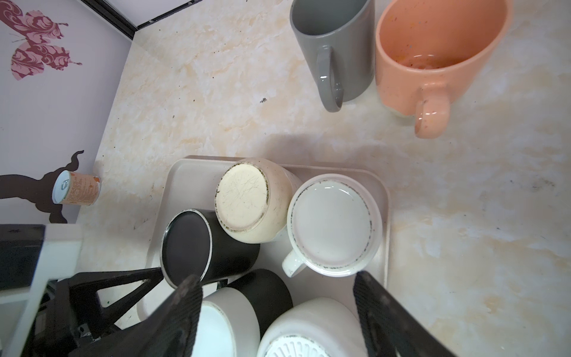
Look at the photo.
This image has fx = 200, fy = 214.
Operator: Within the frame, could more equal-width items be lined up side by side to the left of the orange mug at 437,39 than to its right?
Robot: yes
Operator: Which side of the white mug at 334,213 is the orange mug at 437,39 on, right or left?
Robot: right
